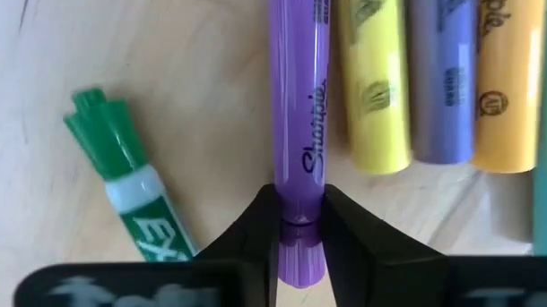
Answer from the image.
### closer to camera: the surface at <108, 209> or the surface at <429, 118>?
The surface at <429, 118>

